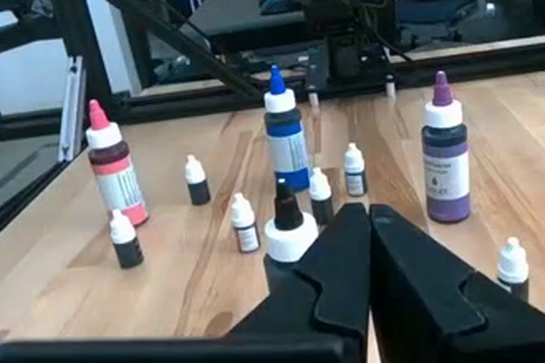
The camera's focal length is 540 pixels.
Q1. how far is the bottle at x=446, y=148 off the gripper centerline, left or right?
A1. right by 0.086 m

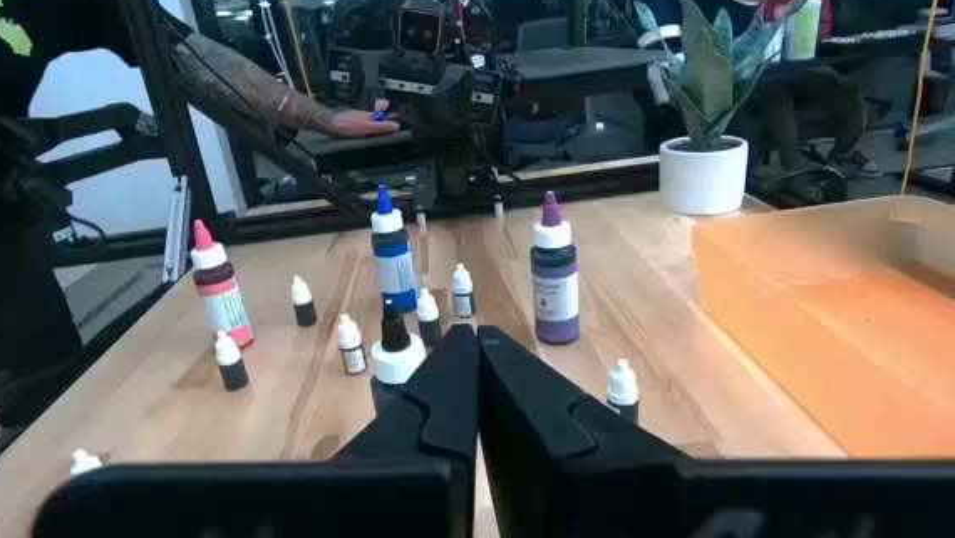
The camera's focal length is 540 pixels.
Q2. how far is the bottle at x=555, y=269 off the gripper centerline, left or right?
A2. right by 0.086 m

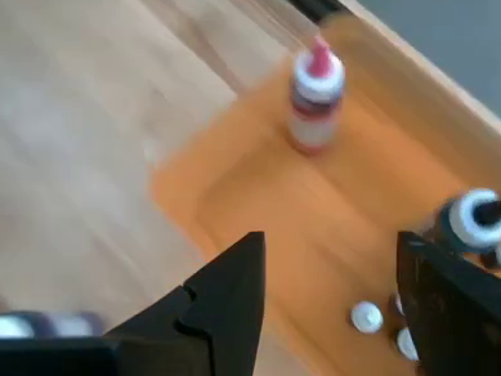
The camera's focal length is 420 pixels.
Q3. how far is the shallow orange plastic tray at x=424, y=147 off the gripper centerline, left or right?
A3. right by 0.091 m

